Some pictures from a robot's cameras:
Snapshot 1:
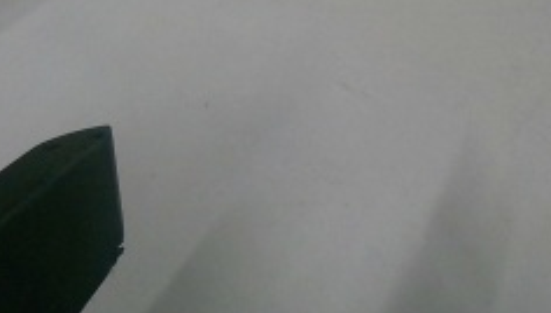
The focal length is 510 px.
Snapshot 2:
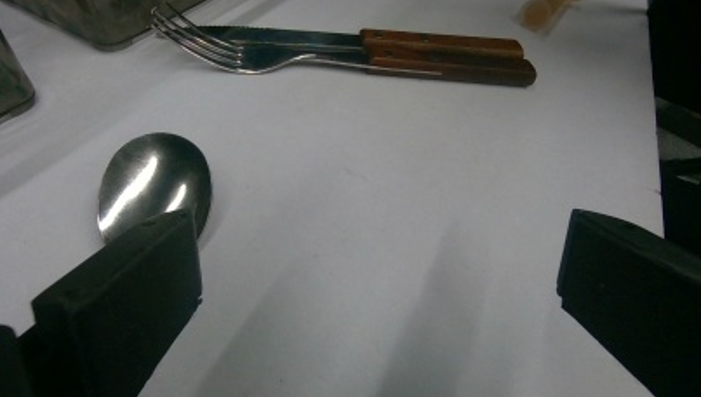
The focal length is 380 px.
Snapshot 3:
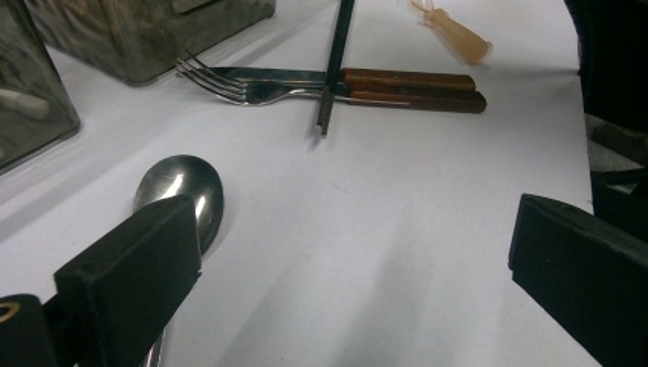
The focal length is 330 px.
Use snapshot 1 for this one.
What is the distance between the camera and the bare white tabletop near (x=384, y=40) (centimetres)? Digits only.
16.6
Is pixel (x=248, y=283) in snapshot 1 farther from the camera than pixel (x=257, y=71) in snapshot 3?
nope
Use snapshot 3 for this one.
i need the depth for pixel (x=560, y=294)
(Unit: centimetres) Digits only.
7.1
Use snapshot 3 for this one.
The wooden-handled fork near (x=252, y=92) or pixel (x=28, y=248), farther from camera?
wooden-handled fork near (x=252, y=92)
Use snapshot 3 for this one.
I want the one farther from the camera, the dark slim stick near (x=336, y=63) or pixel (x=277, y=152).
dark slim stick near (x=336, y=63)
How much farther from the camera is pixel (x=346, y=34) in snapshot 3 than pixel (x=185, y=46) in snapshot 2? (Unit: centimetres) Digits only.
8.8
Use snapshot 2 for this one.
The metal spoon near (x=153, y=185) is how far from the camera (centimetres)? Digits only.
12.3
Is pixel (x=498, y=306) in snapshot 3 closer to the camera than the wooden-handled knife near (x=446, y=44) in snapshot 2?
yep
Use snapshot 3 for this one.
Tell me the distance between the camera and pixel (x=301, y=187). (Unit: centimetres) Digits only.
16.8
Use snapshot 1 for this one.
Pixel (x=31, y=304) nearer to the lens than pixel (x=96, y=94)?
yep
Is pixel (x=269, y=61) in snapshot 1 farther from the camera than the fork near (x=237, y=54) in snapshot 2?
nope
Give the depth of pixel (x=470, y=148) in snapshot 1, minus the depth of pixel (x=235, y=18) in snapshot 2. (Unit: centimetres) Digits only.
-7.0
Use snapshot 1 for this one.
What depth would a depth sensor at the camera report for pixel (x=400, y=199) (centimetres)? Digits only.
13.5
